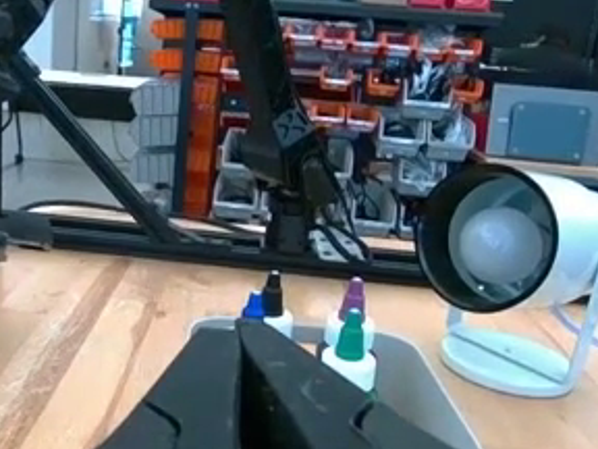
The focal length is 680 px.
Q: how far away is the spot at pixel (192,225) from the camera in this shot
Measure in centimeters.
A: 84.5 centimeters
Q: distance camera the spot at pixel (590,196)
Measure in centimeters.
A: 56.2 centimeters
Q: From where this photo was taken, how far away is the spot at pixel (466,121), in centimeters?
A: 237.9 centimeters
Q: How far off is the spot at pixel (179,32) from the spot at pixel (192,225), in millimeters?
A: 1987 millimeters
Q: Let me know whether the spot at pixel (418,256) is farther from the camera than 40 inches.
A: No
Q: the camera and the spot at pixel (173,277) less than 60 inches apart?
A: Yes
